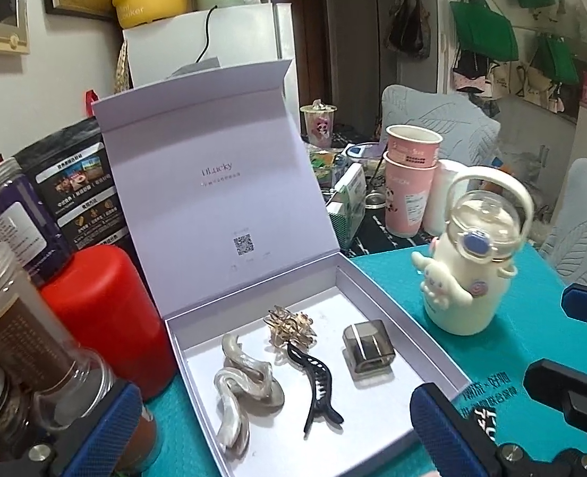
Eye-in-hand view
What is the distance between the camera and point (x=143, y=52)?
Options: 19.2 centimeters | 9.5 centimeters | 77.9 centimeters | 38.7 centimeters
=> 77.9 centimeters
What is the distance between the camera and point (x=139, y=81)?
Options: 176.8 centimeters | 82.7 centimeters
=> 82.7 centimeters
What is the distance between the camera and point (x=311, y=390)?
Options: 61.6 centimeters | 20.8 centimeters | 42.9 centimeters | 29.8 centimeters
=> 29.8 centimeters
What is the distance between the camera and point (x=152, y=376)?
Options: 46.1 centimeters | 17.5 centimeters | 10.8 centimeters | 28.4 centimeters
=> 28.4 centimeters
